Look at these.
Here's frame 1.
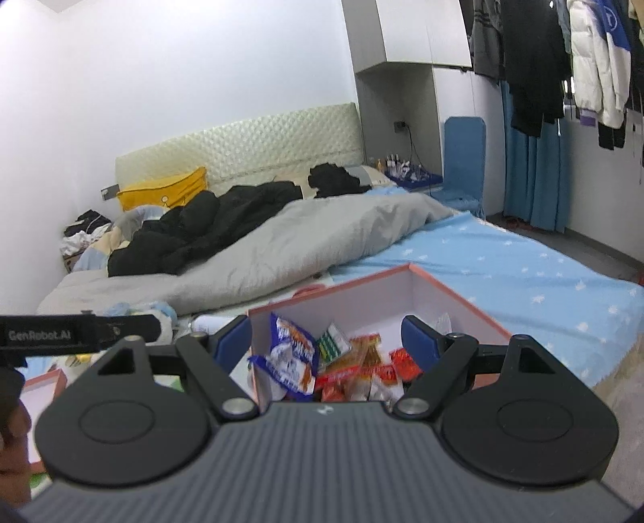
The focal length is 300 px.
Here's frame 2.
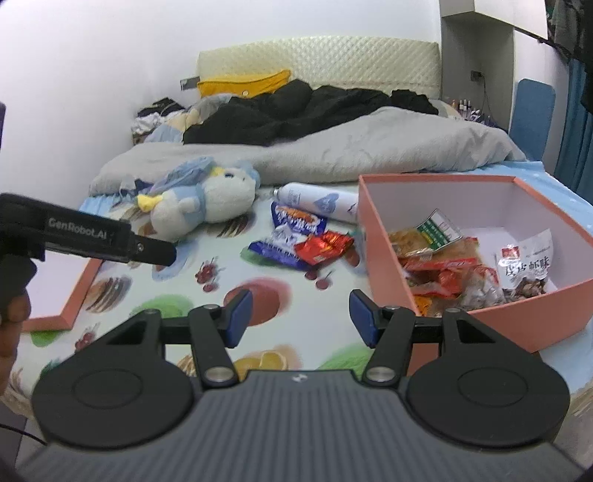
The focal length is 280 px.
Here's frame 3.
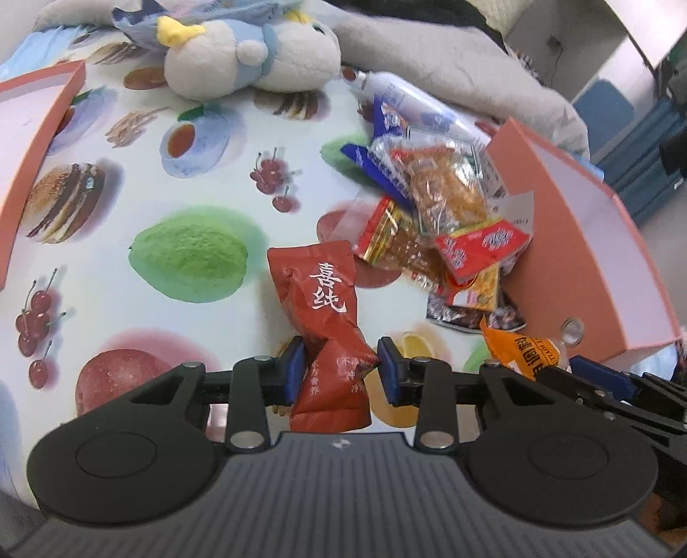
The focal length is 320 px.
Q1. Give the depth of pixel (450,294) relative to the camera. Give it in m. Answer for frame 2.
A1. 0.29

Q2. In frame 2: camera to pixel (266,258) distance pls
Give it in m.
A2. 0.45

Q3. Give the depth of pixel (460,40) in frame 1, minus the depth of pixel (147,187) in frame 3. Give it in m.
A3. 1.35

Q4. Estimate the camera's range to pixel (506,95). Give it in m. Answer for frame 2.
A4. 1.37

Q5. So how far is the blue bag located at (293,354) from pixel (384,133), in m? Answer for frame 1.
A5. 2.08

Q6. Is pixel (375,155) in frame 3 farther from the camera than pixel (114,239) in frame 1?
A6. Nope

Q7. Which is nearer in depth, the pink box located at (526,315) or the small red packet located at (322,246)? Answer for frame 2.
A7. pink box

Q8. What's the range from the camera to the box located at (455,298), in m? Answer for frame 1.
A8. 0.45

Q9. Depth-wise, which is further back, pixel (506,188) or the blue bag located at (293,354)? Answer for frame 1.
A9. pixel (506,188)

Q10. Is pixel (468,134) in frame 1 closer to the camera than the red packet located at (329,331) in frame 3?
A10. Nope

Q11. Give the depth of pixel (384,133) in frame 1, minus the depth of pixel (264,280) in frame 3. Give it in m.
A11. 1.92

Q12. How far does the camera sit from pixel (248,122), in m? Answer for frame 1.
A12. 1.85

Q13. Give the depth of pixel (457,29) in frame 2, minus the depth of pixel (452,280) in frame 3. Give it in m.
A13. 1.13

